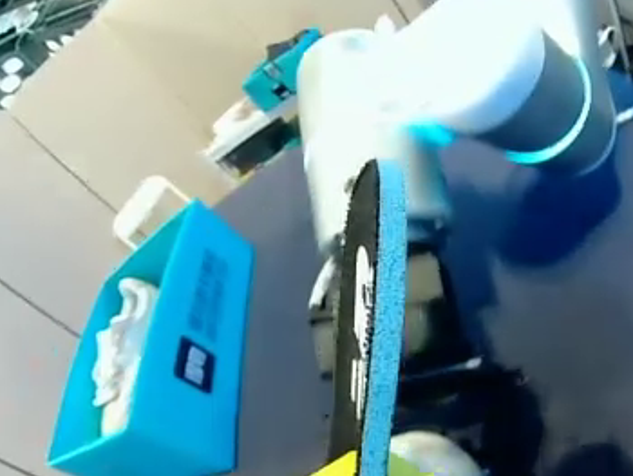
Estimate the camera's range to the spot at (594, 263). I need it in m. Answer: 0.267 m
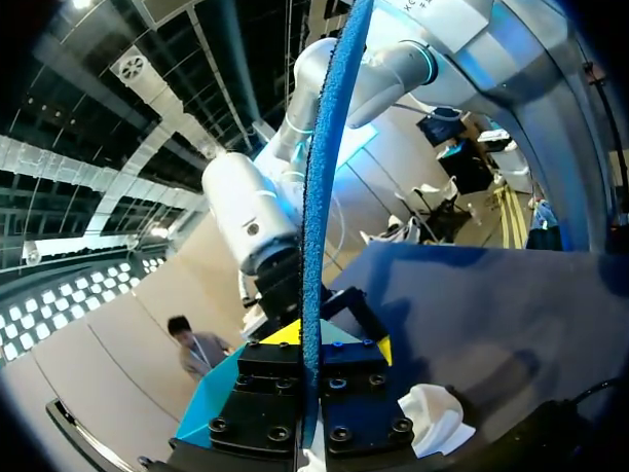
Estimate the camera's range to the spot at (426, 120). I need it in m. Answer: 1.966 m
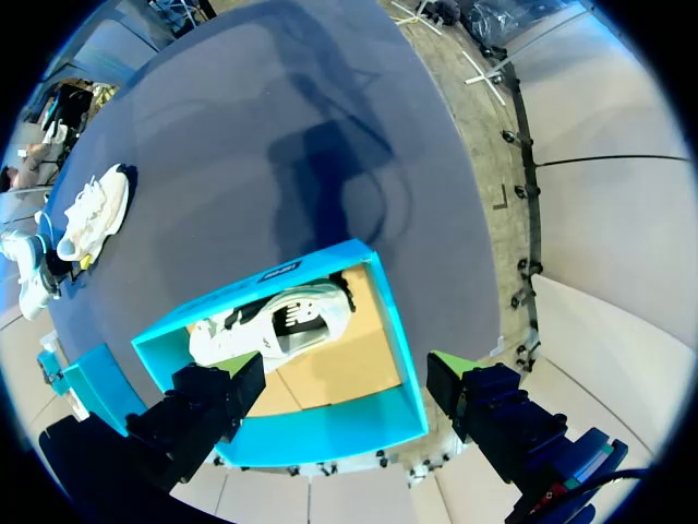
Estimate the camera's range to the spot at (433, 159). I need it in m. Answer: 0.331 m
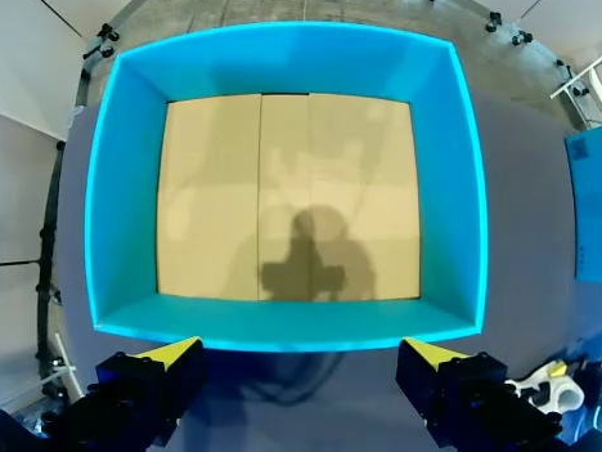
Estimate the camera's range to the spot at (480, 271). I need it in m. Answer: 0.202 m
